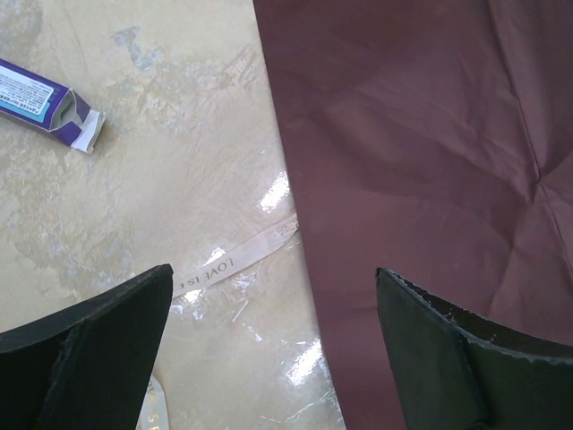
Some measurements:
I want to know how far pixel <372, 405> is from the camera.
335 mm

Which is further off, pixel <289, 55> or pixel <35, 364>?
pixel <289, 55>

how far away is pixel <452, 193> from the camera in this shot
375 mm

What's the z-distance of pixel <54, 59> from the camera?
380 mm

